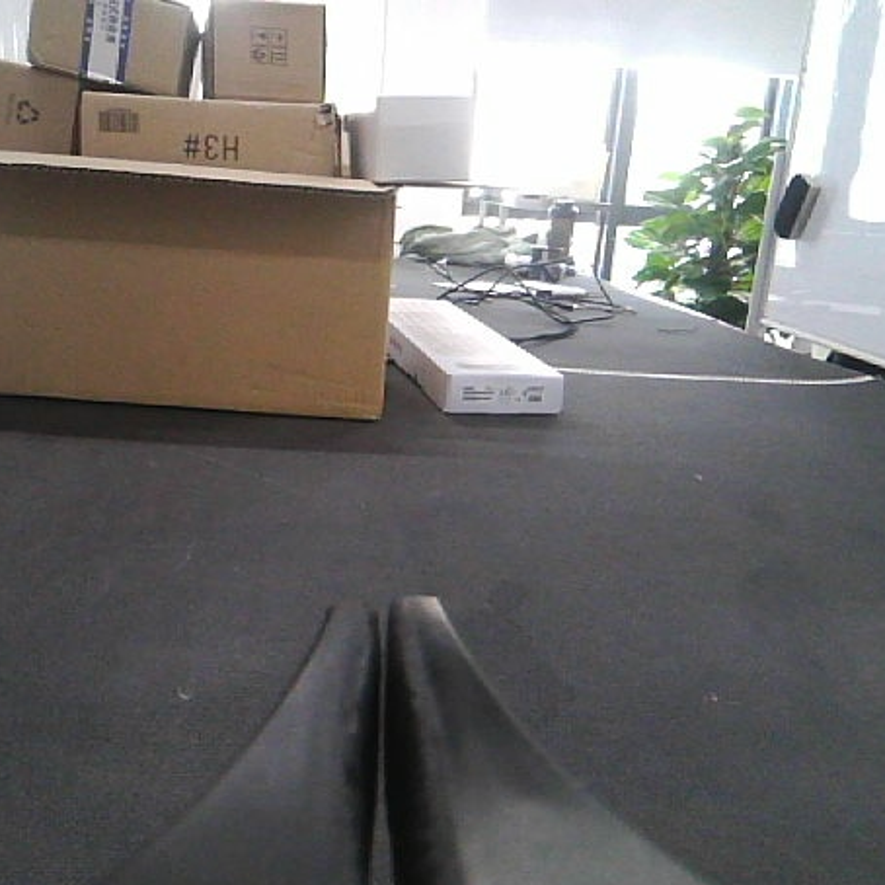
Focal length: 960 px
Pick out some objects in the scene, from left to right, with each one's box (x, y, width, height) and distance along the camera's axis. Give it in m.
small cardboard box: [80, 94, 261, 81], 0.948 m
small cardboard box: [203, 0, 123, 103], 0.954 m
small cardboard box: [347, 96, 127, 87], 0.869 m
white rectangular box: [388, 296, 175, 119], 1.096 m
black cable: [431, 259, 201, 86], 2.001 m
black whiteboard eraser: [774, 173, 45, 67], 1.681 m

